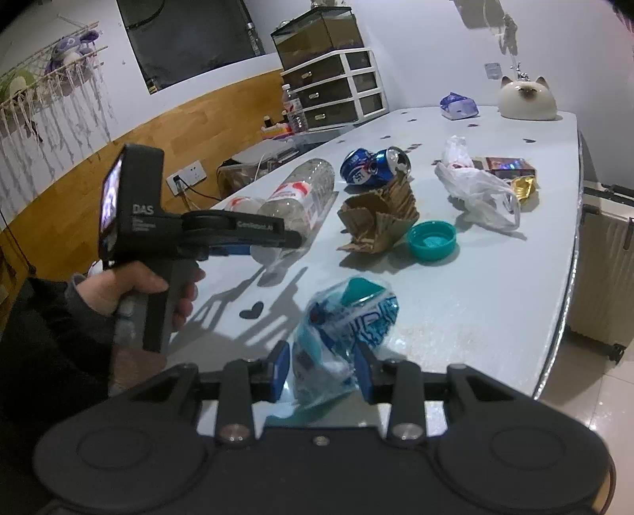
1. Can you tell how far point [372, 100] is from the camera in m?
Approximately 0.980 m.
2. What's the distance to point [209, 304] from the camera position in m?
Approximately 0.327 m.
3. What's the z-distance of point [165, 350] from the camera in m?
Estimated at 0.199 m.
4. Tell me the distance from the viewpoint to point [179, 290]. (Unit: m)
It's roughly 0.214 m from the lens.
